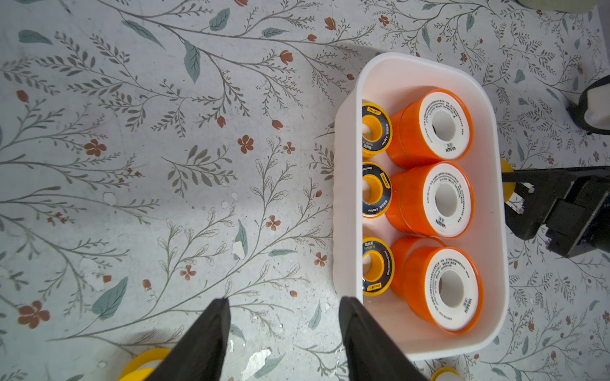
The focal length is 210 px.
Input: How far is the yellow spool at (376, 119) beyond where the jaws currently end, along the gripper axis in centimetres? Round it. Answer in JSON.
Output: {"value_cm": 17}
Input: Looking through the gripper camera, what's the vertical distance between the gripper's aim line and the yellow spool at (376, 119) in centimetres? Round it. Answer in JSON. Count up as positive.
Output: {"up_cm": 5}
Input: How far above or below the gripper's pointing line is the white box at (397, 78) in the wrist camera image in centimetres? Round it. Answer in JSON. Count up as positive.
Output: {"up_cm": 8}
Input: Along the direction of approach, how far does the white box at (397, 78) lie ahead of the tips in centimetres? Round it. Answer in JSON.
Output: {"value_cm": 18}
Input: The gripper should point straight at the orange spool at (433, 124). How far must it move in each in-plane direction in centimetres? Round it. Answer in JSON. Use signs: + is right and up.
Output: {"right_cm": 16, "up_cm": 4}
